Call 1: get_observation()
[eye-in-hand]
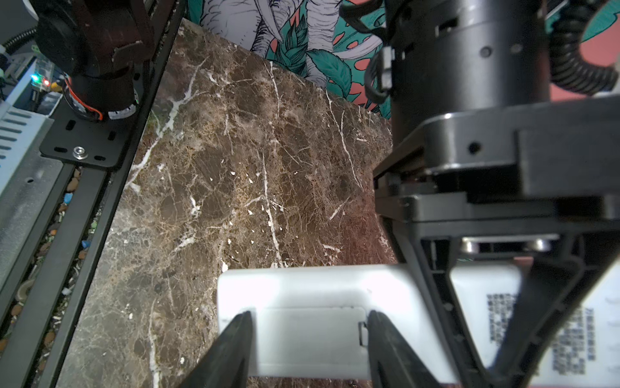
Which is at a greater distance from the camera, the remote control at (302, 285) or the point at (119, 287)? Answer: The point at (119, 287) is the farther one.
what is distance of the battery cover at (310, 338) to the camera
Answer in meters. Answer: That's 0.098 metres.
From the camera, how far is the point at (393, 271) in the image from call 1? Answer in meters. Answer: About 0.101 metres.
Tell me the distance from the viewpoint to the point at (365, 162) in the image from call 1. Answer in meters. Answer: Approximately 0.565 metres.
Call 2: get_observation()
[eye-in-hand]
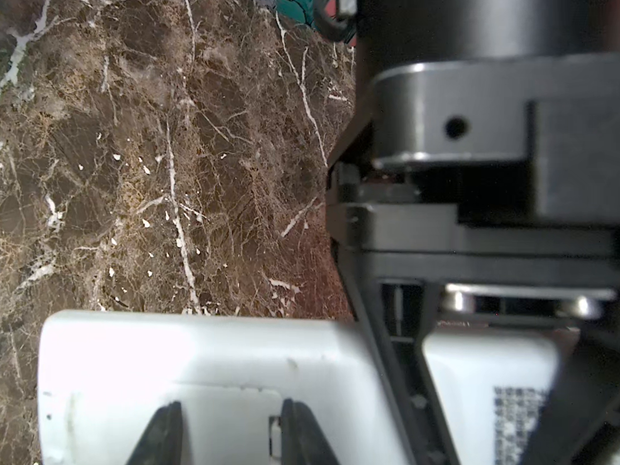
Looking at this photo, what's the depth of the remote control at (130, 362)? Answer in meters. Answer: 0.097 metres.
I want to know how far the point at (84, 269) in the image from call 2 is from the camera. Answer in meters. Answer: The point at (84, 269) in the image from call 2 sits about 0.282 metres away.
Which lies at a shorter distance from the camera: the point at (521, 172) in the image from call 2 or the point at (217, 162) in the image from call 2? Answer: The point at (521, 172) in the image from call 2 is closer to the camera.
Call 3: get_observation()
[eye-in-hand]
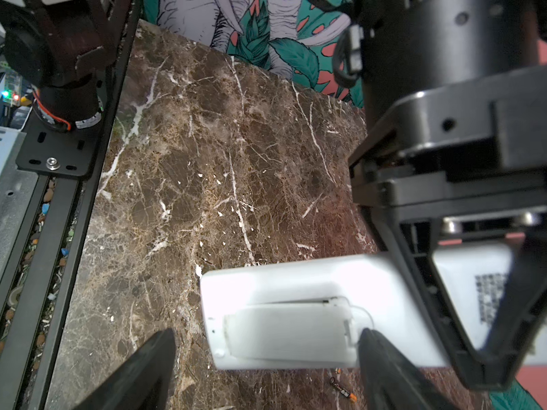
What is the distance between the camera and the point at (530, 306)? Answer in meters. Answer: That's 0.084 metres.
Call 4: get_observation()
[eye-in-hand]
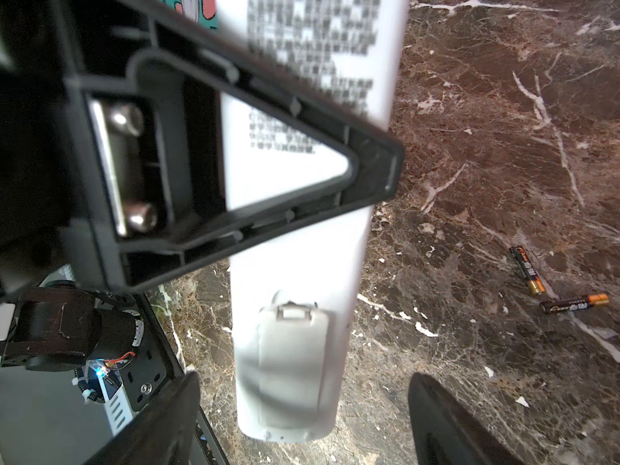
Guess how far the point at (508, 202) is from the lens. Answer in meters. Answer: Around 0.276 metres.
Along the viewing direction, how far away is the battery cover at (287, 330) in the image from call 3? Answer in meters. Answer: Its depth is about 0.106 metres.
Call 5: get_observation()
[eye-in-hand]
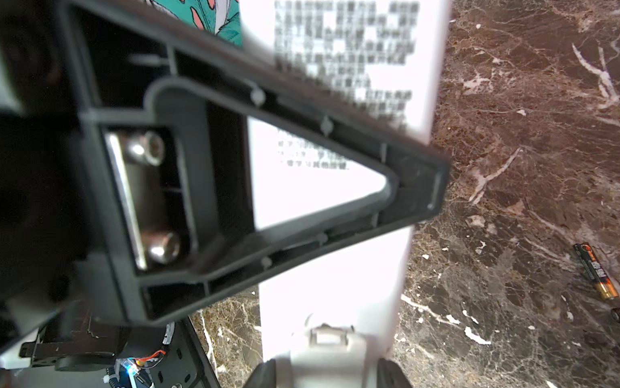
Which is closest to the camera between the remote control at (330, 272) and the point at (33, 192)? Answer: Pretty sure it's the point at (33, 192).
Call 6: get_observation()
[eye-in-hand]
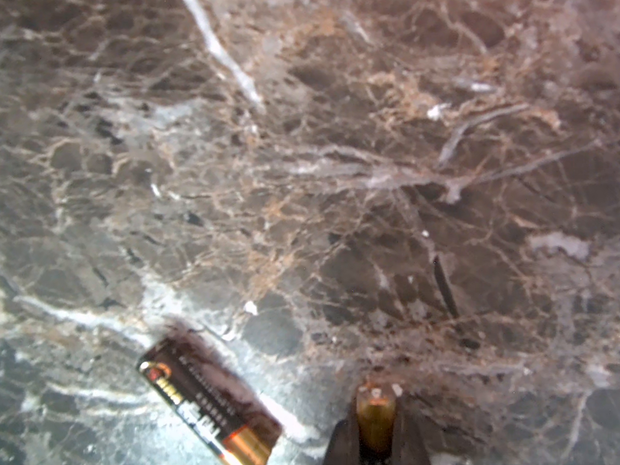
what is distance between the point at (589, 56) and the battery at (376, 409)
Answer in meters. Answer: That's roughly 0.100 metres.
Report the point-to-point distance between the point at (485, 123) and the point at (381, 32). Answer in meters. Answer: Around 0.035 metres.
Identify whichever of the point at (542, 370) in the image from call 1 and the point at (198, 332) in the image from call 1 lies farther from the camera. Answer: The point at (198, 332) in the image from call 1 sits farther back.
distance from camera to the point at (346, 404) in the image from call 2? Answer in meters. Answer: Its depth is about 0.102 metres.
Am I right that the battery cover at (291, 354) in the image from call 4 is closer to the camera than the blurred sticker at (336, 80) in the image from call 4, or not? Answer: No
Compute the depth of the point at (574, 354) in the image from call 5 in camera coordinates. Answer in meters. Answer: It's roughly 0.191 metres from the lens.
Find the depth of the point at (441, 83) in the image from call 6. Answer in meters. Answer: Roughly 0.086 metres from the viewpoint.
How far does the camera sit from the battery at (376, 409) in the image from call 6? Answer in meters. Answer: Roughly 0.085 metres from the viewpoint.
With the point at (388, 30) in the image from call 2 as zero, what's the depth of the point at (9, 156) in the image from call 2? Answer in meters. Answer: Approximately 0.180 metres.
